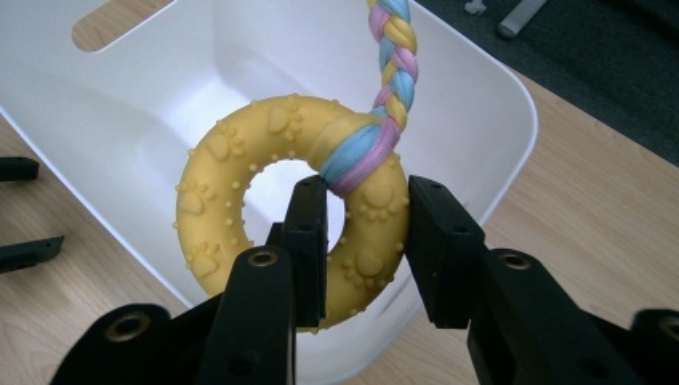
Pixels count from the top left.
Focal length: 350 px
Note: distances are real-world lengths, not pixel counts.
Query: How far from the spot at pixel (433, 209) is the spot at pixel (596, 158)? Round it.
Result: about 34 cm
Query: Check if the spot at pixel (596, 158) is closer to camera than the spot at pixel (36, 164). Yes or no?
Result: no
Query: distance from the spot at pixel (538, 233) to the spot at pixel (418, 334)? Round it.
Result: about 14 cm
Query: Please verify whether the lens is less than 52 cm from the spot at pixel (538, 233). Yes or no?
Result: yes
